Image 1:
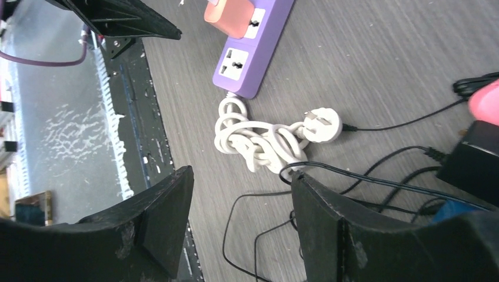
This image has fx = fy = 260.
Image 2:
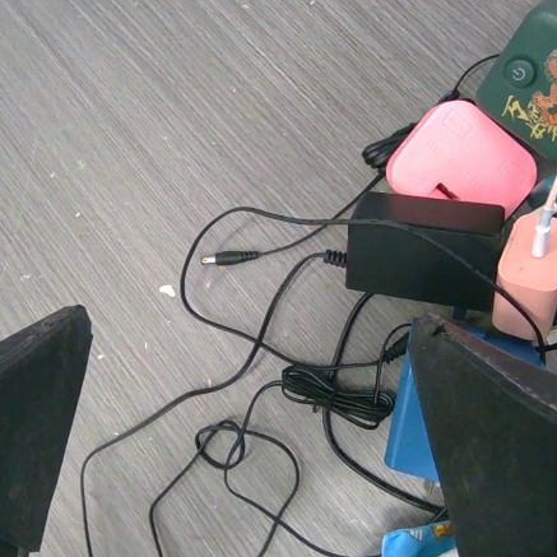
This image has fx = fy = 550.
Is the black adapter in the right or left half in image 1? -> right
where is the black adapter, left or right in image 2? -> right
